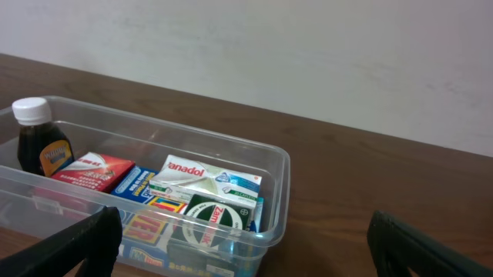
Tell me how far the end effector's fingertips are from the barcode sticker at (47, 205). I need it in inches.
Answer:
8.9
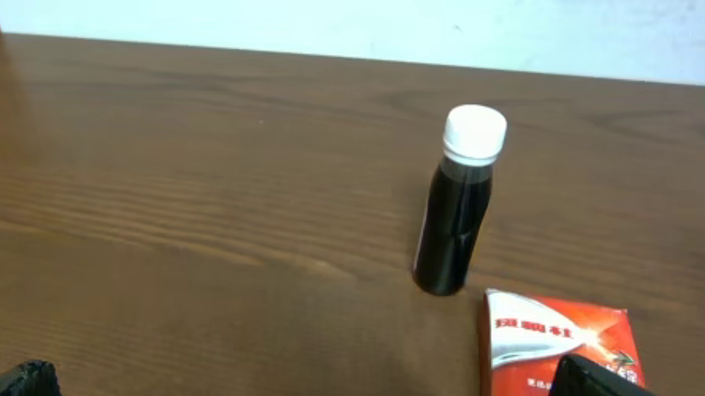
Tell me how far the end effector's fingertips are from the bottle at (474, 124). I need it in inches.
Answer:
7.7
